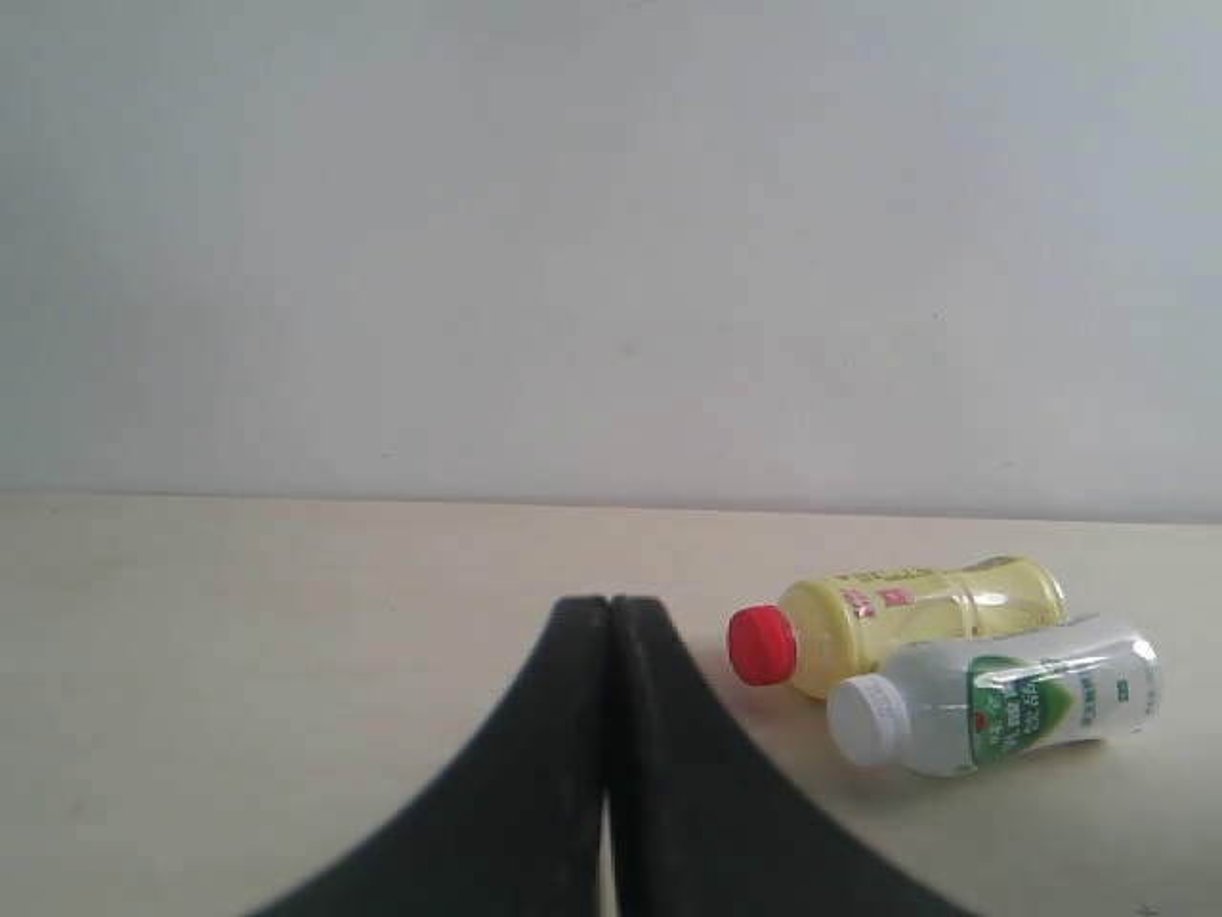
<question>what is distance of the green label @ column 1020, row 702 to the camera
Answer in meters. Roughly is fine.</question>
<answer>0.45</answer>
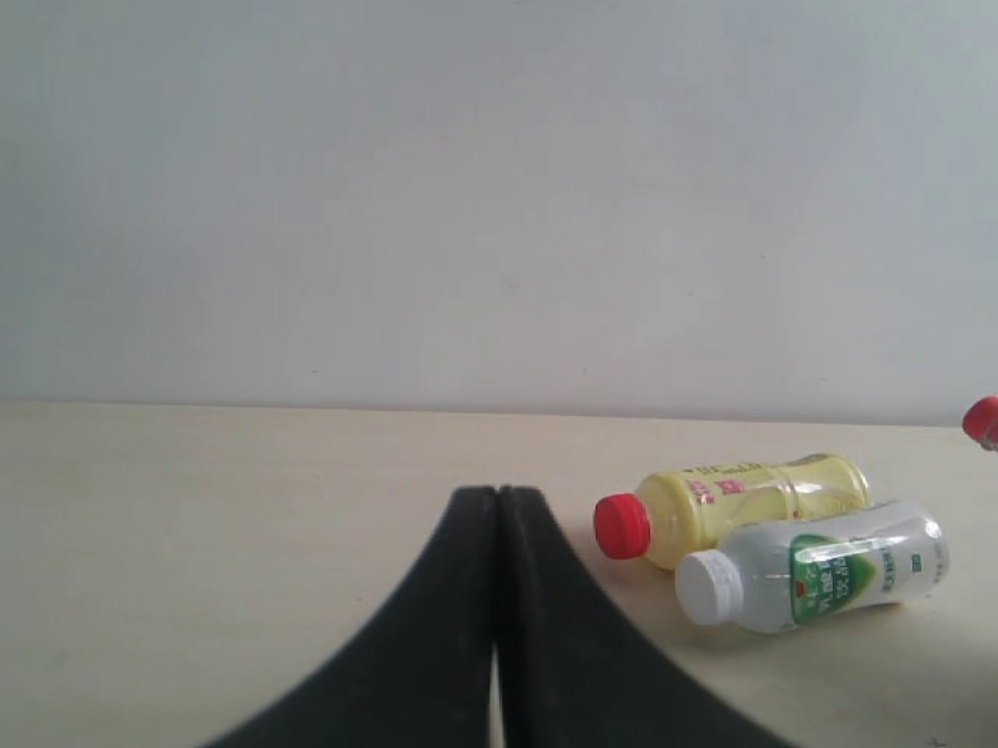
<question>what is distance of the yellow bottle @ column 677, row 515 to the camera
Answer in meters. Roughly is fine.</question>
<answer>0.49</answer>
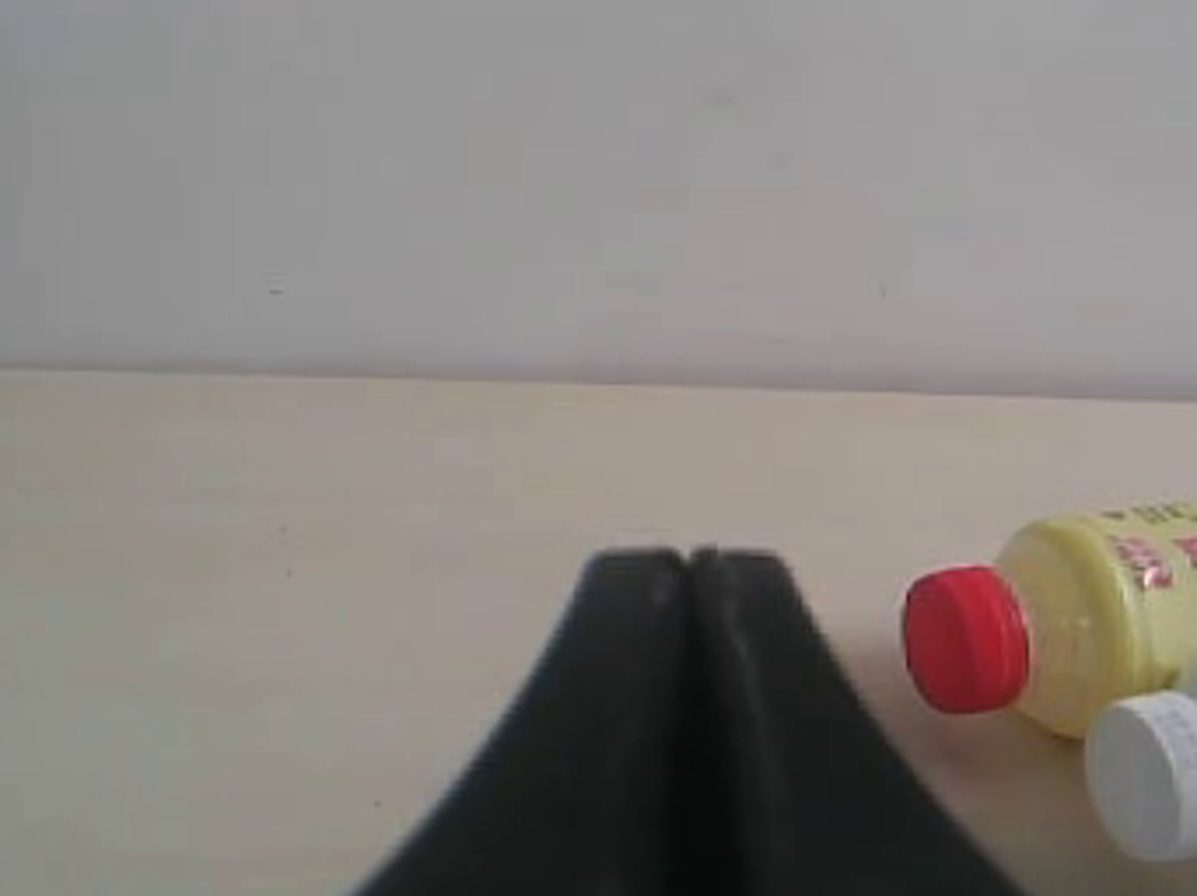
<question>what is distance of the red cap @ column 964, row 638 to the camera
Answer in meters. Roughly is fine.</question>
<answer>0.49</answer>
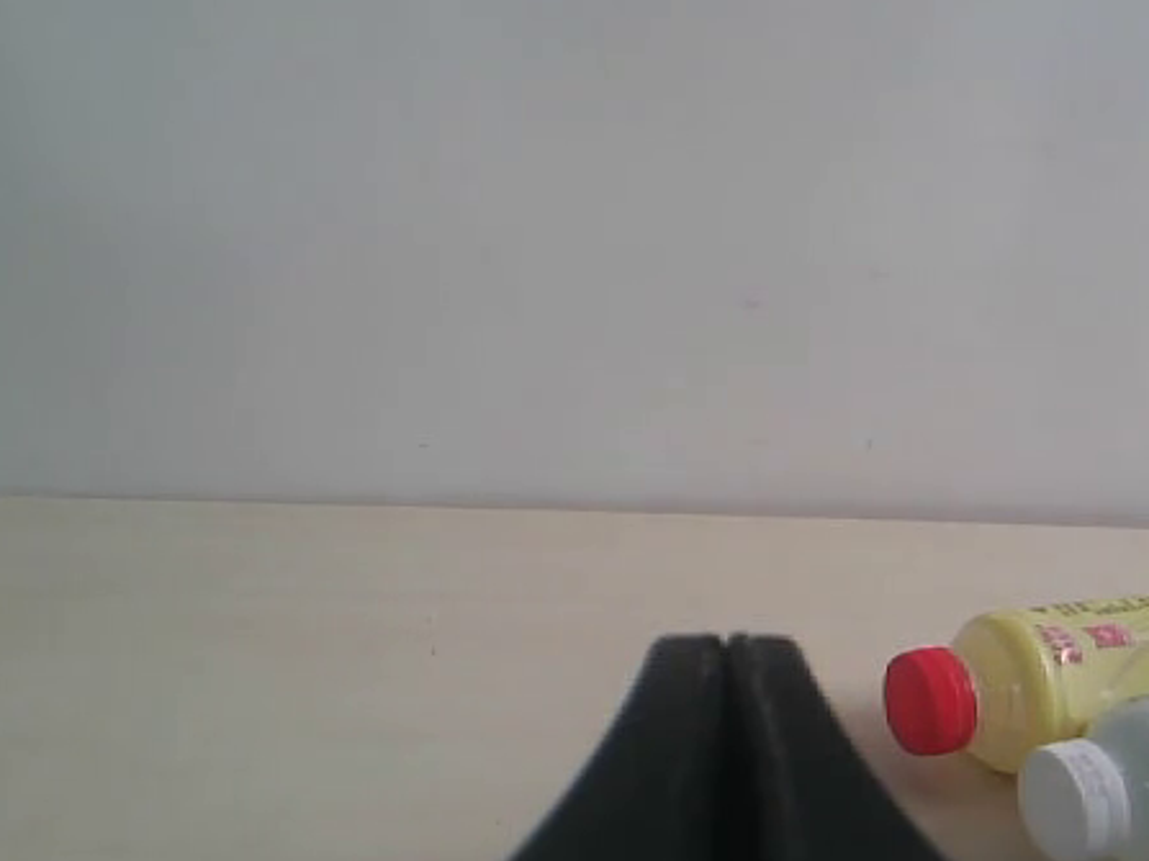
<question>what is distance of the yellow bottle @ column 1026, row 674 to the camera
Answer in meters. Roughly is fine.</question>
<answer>0.49</answer>
